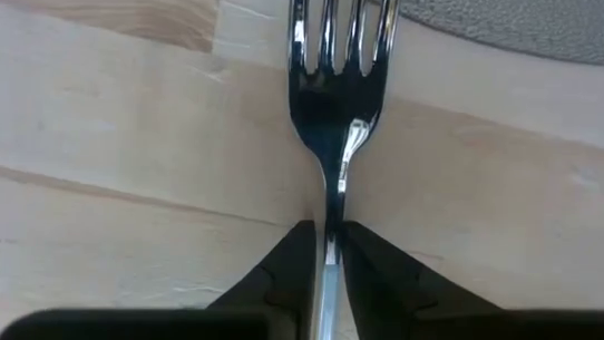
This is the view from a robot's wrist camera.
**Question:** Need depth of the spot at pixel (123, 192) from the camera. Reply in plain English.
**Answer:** About 10.1 centimeters from the camera.

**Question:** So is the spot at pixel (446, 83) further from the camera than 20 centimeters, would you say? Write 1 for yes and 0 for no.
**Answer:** 0

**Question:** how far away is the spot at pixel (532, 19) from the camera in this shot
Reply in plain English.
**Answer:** Maybe 9.1 centimeters.

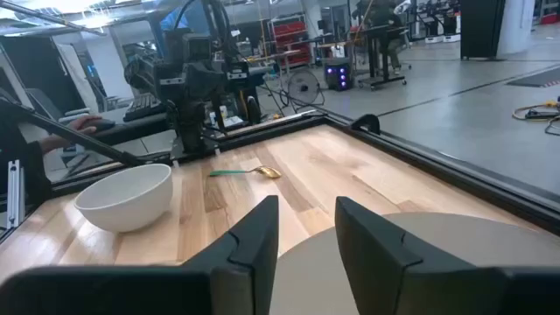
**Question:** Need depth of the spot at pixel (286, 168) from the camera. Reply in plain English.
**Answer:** About 57.9 centimeters from the camera.

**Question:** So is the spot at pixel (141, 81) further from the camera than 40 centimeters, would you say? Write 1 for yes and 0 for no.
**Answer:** 1

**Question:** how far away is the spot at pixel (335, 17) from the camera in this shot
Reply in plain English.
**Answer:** Maybe 487.2 centimeters.

